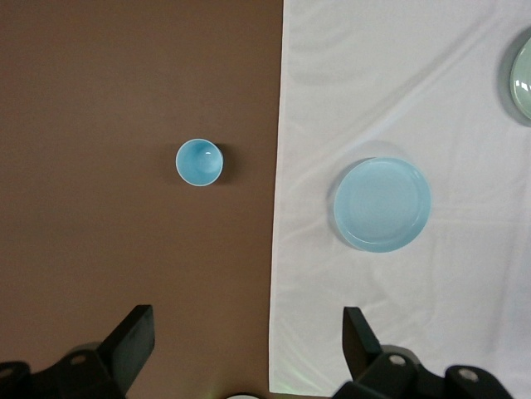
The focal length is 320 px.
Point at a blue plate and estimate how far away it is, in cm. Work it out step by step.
Location: (382, 204)
Endpoints: (333, 205), (430, 205)
Size in the image = 430 − 333 = 97 px
True size ≈ 18.6 cm
Distance = focal length × true size / size in the image = 320 × 18.6 / 97 = 61.4 cm
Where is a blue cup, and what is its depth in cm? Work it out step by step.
Location: (197, 160)
Endpoints: (176, 162), (222, 162)
Size in the image = 222 − 176 = 46 px
True size ≈ 8.2 cm
Distance = focal length × true size / size in the image = 320 × 8.2 / 46 = 57.0 cm
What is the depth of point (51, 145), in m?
0.591
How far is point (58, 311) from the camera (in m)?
0.655
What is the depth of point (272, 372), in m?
0.689
